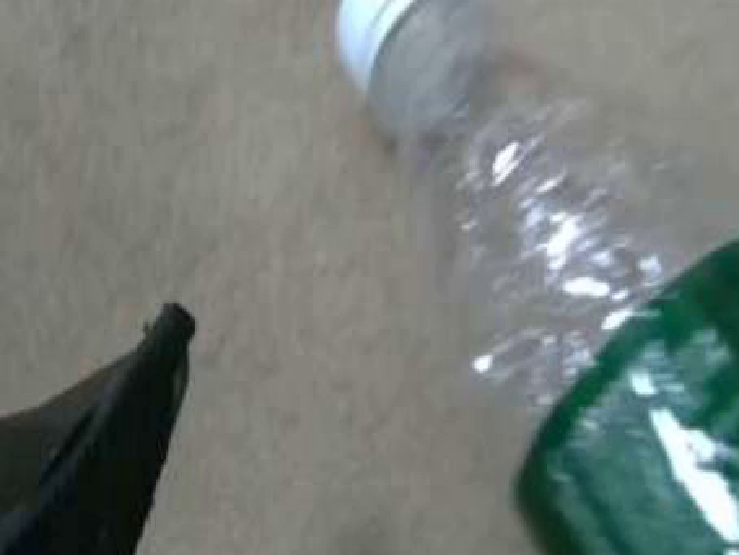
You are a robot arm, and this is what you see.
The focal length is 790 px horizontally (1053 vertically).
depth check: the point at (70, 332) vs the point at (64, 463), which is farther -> That would be the point at (70, 332).
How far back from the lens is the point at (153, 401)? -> Estimated at 113 mm.
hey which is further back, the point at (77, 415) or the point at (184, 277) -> The point at (184, 277), I'd say.
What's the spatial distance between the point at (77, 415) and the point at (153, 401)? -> Approximately 16 mm.
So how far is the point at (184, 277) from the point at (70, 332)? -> My estimate is 28 mm.
